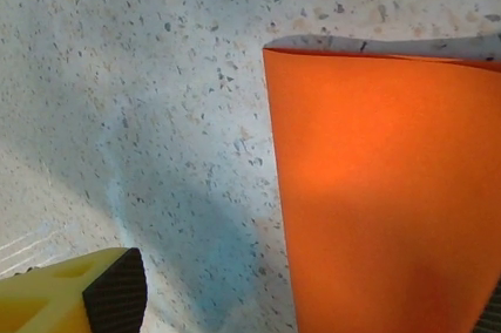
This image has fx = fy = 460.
Which way must you shift to be aligned with the orange sheet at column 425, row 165: left or right?
right

Ignoring left-right and up-down, how far ahead of the fingers along the gripper's axis is the orange sheet? No need to be exact.
roughly 1 centimeter

